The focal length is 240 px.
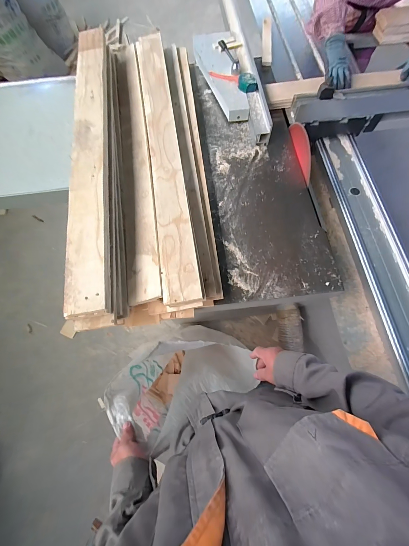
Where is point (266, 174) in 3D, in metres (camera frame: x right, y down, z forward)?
(0.208, -0.331, 0.802)

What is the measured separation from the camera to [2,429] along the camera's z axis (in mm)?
1275

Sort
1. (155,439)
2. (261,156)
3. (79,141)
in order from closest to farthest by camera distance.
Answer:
(155,439) < (79,141) < (261,156)

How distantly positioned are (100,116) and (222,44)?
1.852ft

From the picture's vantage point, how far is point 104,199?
63.8 cm

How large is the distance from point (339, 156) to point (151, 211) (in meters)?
0.769

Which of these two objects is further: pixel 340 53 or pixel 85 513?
pixel 85 513

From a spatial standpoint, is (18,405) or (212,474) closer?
(212,474)

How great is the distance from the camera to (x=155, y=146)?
768 millimetres

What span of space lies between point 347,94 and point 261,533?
1.115 m

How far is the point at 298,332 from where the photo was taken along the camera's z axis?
3.559 feet

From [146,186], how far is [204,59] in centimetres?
66.8

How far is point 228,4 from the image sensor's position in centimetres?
107.3

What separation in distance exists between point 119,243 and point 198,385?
485 millimetres

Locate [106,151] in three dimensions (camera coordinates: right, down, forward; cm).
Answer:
(-29.3, -36.1, 71.4)

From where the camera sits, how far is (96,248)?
0.564 metres

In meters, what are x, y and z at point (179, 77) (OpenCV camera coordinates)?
(-0.096, -0.763, 0.936)

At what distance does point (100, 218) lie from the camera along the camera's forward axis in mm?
597

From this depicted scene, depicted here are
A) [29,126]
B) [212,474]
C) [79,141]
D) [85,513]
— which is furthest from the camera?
[85,513]

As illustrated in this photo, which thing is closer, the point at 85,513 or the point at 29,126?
the point at 29,126

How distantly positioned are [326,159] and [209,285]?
28.26 inches

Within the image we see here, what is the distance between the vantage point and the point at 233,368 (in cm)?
82.7

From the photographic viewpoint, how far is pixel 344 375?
41.7 cm
